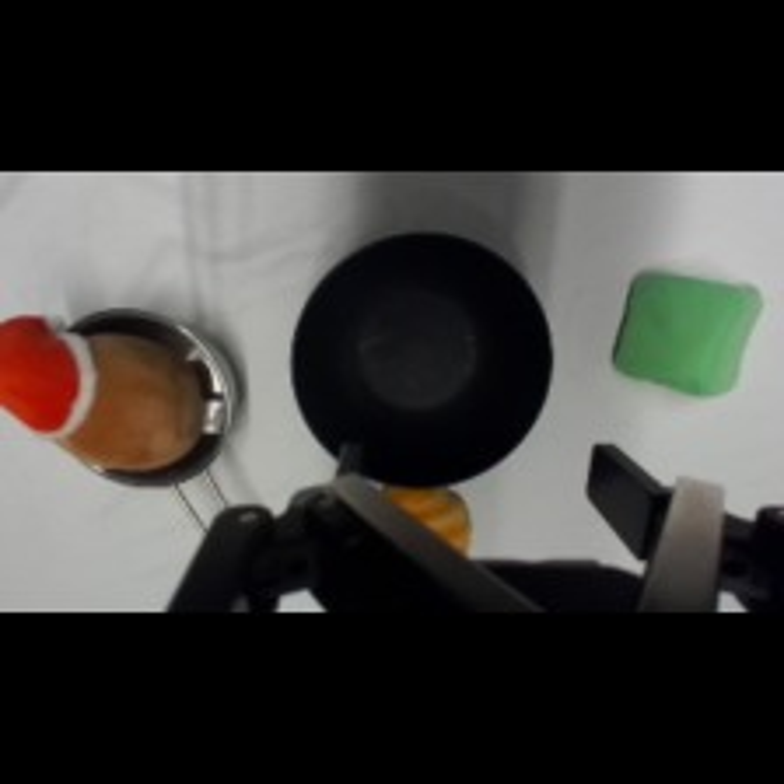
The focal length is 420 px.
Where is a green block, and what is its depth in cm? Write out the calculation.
Position in the image: (687, 337)
Opposite edges: (675, 387), (701, 281)
Size in the image = √((701 - 675)² + (387 - 281)²) = 109 px
Actual size ≈ 7.6 cm
Depth = focal length · actual size / size in the image = 420 · 7.6 / 109 = 29.3 cm
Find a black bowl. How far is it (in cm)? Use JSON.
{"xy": [432, 355], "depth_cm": 34.0}
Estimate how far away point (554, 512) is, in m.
0.379
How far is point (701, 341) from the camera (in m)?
0.300
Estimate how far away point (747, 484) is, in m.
0.373
